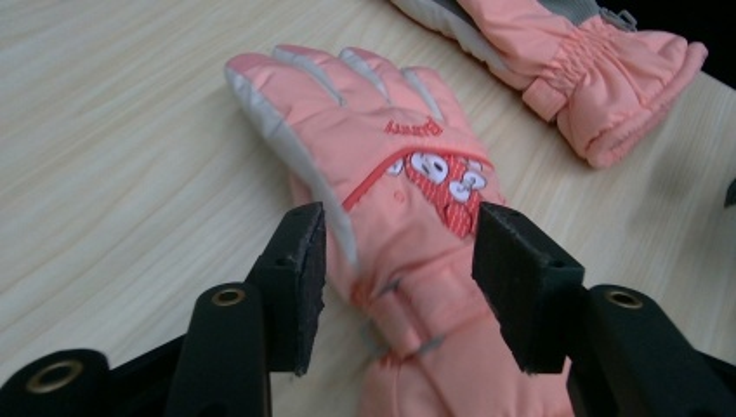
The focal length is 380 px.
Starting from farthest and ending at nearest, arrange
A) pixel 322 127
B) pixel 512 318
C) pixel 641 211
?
1. pixel 641 211
2. pixel 322 127
3. pixel 512 318

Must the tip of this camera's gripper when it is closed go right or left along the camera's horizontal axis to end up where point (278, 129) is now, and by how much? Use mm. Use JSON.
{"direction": "left", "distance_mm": 45}

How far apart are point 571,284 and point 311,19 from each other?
23.0 cm

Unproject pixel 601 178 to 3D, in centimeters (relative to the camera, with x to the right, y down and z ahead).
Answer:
(14.0, -1.8, 22.1)

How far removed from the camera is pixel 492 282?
0.090 metres

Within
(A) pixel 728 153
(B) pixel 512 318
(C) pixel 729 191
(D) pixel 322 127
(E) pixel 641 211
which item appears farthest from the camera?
(A) pixel 728 153

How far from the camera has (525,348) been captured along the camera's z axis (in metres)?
0.075

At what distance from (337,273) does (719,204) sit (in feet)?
0.790

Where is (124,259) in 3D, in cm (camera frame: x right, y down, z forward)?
(-10.5, 2.2, 16.1)

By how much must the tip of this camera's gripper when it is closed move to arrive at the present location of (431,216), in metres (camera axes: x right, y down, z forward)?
(0.013, -0.004, 0.025)

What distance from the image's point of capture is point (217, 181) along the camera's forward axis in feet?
0.601

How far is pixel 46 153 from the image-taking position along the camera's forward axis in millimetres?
176

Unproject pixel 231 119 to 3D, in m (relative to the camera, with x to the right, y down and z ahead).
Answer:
(-0.072, -0.047, 0.200)

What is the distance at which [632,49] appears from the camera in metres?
0.203

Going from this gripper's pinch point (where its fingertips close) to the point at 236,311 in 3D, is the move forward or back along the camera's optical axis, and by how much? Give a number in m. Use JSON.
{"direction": "back", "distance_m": 0.050}

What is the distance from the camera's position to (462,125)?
0.611ft

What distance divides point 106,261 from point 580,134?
24.1 cm

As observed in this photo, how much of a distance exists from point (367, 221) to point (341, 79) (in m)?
0.072

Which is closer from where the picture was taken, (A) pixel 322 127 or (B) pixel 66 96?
(A) pixel 322 127

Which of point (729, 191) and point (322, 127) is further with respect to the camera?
point (729, 191)

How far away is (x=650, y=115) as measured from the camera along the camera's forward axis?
19.3 centimetres

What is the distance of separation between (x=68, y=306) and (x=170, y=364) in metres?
0.122

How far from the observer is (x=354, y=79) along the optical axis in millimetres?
172

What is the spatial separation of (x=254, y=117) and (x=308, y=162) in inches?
1.44

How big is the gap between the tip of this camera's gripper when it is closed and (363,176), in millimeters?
34

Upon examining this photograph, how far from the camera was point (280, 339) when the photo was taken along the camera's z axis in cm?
7.3
